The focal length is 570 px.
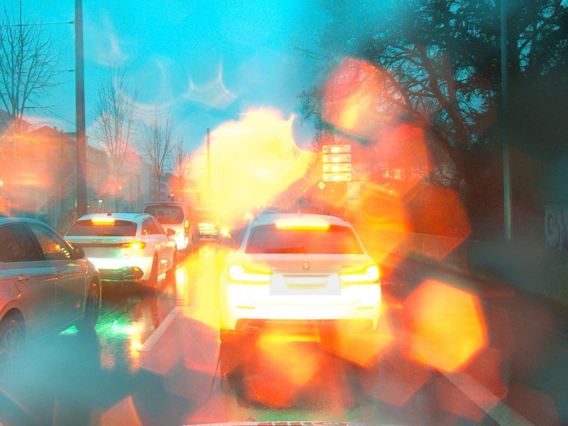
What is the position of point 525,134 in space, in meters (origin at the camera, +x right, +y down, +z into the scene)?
(6.01, -1.86, 14.39)

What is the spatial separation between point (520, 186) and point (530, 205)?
0.69m

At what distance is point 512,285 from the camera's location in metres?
10.7

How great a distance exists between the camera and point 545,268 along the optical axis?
9619 millimetres

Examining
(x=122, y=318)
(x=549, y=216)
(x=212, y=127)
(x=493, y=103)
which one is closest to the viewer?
(x=122, y=318)

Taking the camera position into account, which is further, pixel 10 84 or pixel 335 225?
pixel 10 84

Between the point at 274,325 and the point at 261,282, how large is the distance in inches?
17.0

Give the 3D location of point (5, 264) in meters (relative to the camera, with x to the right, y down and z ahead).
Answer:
(-2.36, 0.41, 4.82)

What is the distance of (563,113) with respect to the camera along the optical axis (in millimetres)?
9521

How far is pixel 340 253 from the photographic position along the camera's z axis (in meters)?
5.94

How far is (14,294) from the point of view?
4.79 metres

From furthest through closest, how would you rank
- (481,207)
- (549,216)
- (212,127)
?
(212,127)
(481,207)
(549,216)

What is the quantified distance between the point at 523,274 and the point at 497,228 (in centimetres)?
520

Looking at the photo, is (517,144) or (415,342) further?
(517,144)

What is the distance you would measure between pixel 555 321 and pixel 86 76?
16.3 metres

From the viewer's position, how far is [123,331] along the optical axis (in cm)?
1024

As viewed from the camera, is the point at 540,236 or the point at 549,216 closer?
the point at 549,216

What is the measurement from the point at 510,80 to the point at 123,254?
8762 millimetres

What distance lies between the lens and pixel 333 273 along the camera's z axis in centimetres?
592

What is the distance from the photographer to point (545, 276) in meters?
9.61

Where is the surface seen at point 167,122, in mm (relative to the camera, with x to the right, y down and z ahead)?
(-6940, -5150, 33959)

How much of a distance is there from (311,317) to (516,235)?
33.5 feet

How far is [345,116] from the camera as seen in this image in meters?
29.9
